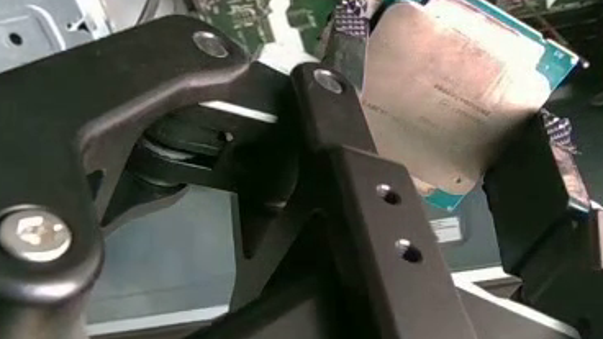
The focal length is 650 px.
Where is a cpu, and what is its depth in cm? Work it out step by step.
Location: (461, 87)
Edge pixels: (365, 46), (508, 130)
Apparent span = √((508 - 365)² + (130 - 46)²) = 166 px
Physical span ≈ 3.7 cm
Distance = focal length × physical span / apparent span = 650 × 3.7 / 166 = 14.5 cm
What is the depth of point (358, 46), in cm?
13.8
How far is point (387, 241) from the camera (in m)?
0.08
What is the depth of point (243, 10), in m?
0.36
